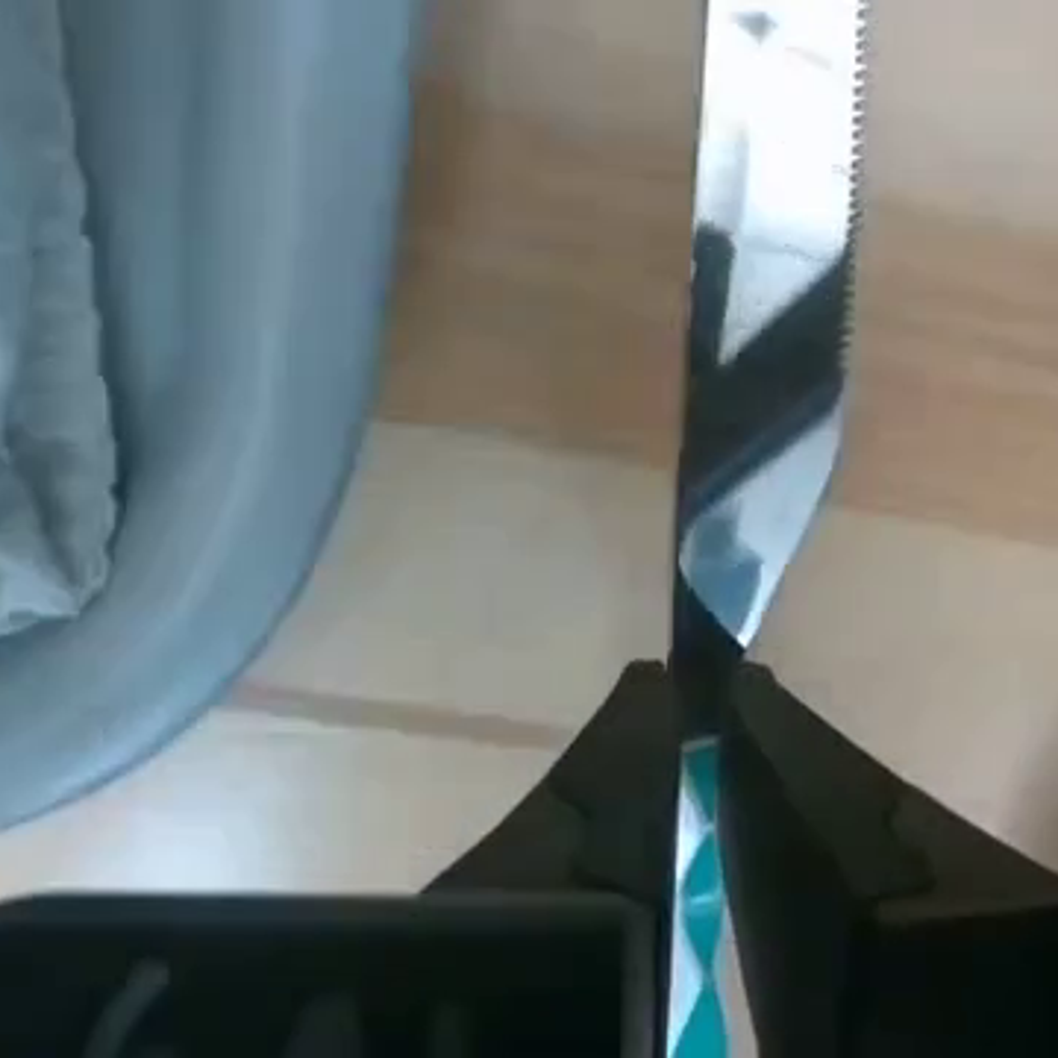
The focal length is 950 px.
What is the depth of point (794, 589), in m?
0.126
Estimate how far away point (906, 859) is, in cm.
6.2
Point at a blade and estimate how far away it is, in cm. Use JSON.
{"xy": [783, 69], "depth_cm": 9.0}
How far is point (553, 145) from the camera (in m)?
0.096
